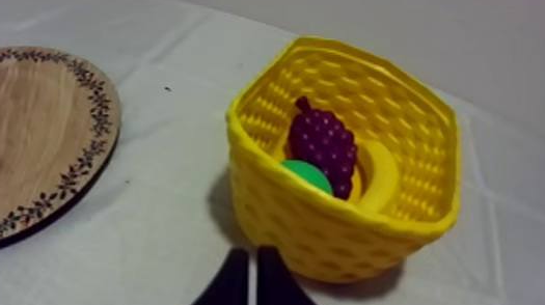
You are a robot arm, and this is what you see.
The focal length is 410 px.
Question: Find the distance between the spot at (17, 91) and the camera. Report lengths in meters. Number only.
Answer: 0.376

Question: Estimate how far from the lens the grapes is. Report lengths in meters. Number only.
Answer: 0.360

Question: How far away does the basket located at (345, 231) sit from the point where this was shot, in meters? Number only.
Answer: 0.241

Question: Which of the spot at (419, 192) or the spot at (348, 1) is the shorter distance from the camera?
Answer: spot at (419, 192)

